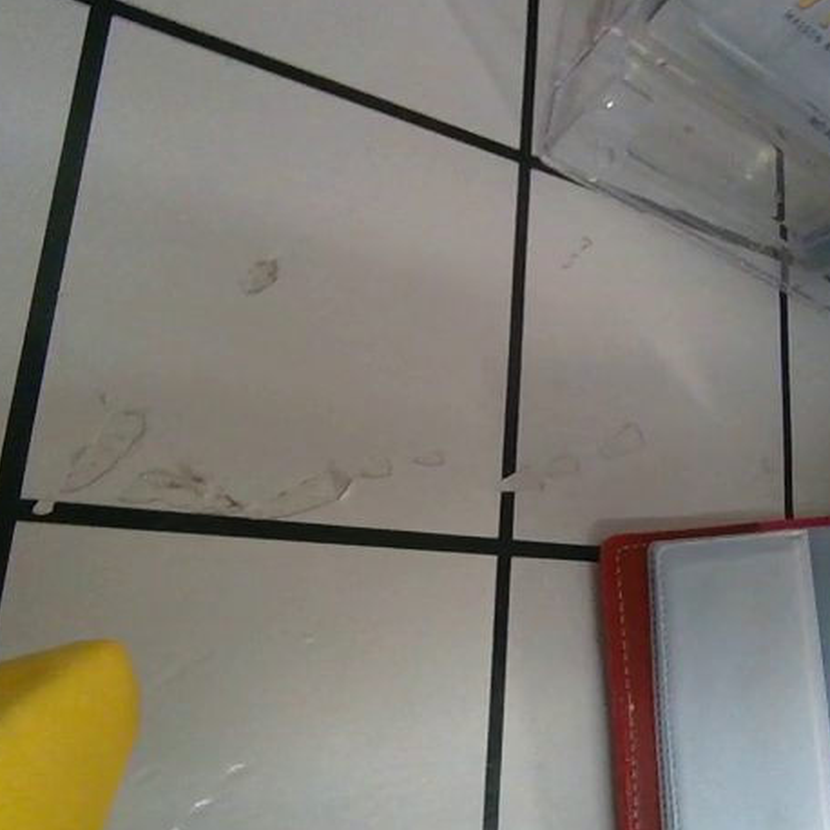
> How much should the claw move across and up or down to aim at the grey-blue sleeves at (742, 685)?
6.6 cm right and 7.0 cm down.
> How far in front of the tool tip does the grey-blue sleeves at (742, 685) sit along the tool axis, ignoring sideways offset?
6.4 cm.
